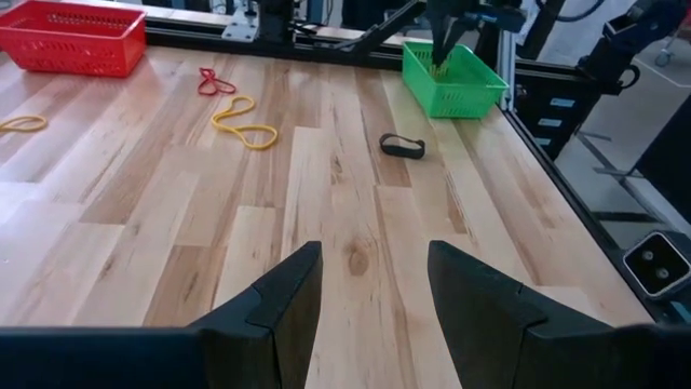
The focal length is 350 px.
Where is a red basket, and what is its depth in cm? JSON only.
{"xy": [61, 37], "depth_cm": 41.9}
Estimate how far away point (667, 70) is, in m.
3.41
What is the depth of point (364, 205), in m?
0.35
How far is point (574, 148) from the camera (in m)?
2.19
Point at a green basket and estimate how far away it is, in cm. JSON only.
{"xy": [459, 93], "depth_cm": 46.8}
